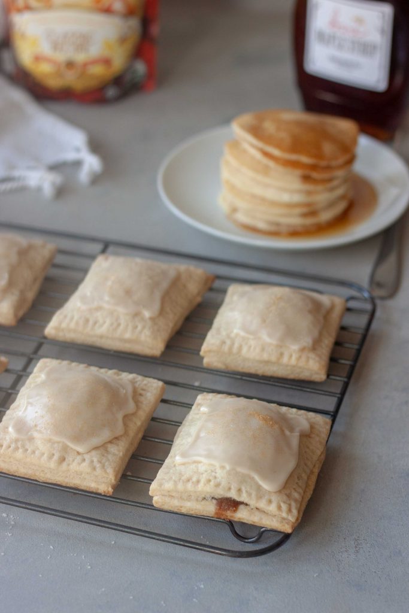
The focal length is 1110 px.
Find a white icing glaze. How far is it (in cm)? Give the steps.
Pixel: (248, 439)
Edges: (195, 432), (298, 448)
Size in pixels = √((298 − 195)² + (448 − 432)²) = 104 px
True size ≈ 5.5 cm
Distance = focal length × true size ÷ size in pixels = 1110 × 5.5 ÷ 104 = 58.7 cm
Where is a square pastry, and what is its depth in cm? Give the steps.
Pixel: (243, 462)
Edges: (158, 473), (324, 451)
Size in pixels = √((324 − 158)² + (473 − 451)²) = 167 px
True size ≈ 8.7 cm
Distance = focal length × true size ÷ size in pixels = 1110 × 8.7 ÷ 167 = 57.8 cm
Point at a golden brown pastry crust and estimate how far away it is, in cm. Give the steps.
Pixel: (236, 484)
Edges: (151, 485), (317, 473)
Size in pixels = √((317 − 151)² + (485 − 473)²) = 166 px
True size ≈ 8.7 cm
Distance = focal length × true size ÷ size in pixels = 1110 × 8.7 ÷ 166 = 58.2 cm
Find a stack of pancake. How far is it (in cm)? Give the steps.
Pixel: (287, 171)
Edges: (220, 200), (356, 140)
Size in pixels = √((356 − 220)² + (200 − 140)²) = 149 px
True size ≈ 10.4 cm
Distance = focal length × true size ÷ size in pixels = 1110 × 10.4 ÷ 149 = 77.5 cm
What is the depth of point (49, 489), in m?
0.608
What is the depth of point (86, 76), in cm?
96.6
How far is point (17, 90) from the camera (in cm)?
96.8
